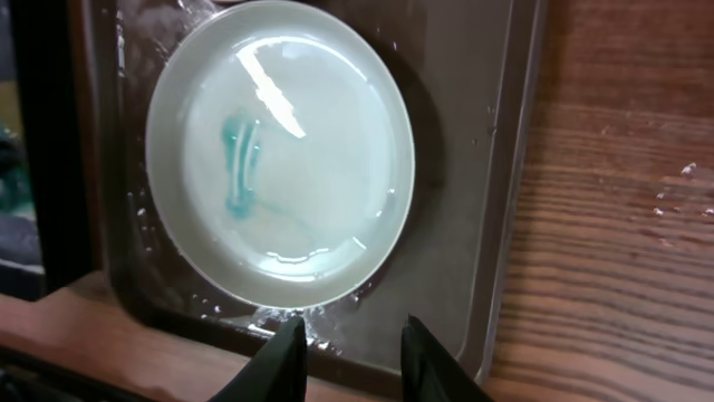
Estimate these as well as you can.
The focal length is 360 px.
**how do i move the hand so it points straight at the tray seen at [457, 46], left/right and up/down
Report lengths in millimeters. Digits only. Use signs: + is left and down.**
(-56, -66)

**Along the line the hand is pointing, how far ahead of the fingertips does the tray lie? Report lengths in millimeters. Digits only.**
141

